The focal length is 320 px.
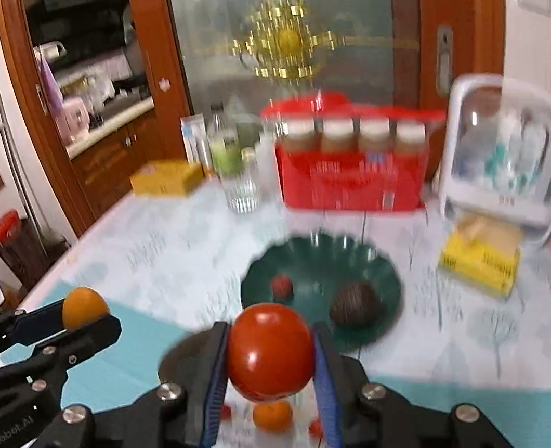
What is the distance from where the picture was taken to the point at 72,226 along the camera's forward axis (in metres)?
1.370

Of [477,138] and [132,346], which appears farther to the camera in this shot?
[477,138]

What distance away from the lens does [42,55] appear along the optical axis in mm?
1006

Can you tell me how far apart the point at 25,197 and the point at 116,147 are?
58.6 centimetres

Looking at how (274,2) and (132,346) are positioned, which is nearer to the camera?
(132,346)

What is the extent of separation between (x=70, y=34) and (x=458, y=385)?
2464 mm

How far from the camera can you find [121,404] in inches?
13.66

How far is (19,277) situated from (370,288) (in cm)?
166.2

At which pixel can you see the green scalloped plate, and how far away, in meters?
[377,265], 0.488 meters

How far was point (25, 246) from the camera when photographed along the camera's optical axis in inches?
46.71

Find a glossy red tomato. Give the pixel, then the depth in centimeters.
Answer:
(271, 350), 9.7 centimeters

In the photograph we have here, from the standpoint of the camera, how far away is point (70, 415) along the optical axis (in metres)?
0.058

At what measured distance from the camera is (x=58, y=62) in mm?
1486

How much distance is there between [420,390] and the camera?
32.8 centimetres

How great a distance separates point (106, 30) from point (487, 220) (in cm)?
254.0

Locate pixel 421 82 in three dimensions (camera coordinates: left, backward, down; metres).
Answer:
(-0.323, -0.605, -0.319)

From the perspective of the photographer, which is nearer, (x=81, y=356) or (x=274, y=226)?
(x=81, y=356)

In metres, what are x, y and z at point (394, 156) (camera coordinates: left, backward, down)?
(-0.212, -0.531, -0.123)

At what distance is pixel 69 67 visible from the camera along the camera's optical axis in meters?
1.589
